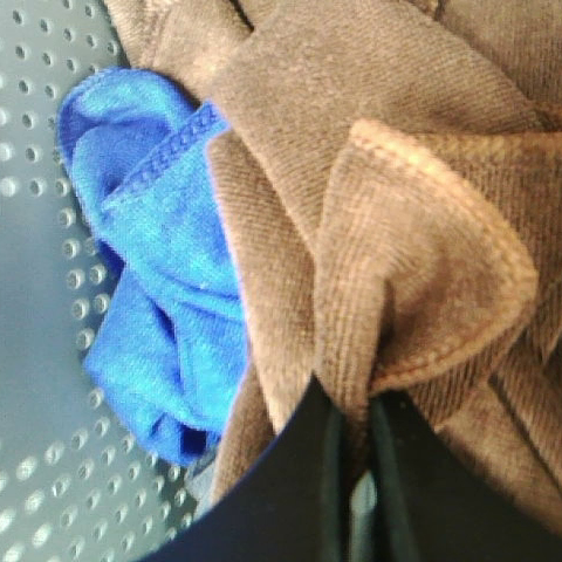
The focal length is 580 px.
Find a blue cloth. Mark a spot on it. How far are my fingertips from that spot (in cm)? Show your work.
Where the fingertips would meet: pixel (350, 407), depth ≈ 12.1 cm
Blue cloth: pixel (153, 294), depth ≈ 18.4 cm
Ahead = object depth - fingertip depth = 18.4 - 12.1 = 6.3 cm
Right of the fingertips ≈ -6.2 cm
Down from the fingertips ≈ -1.9 cm
Straight-line distance = sqrt(ahead^2 + right^2 + down^2) = sqrt(6.3^2 + (-6.2)^2 + (-1.9)^2) = 9.0 cm
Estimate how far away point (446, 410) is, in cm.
10.8
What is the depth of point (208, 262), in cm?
17.6
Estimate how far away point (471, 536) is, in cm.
6.2
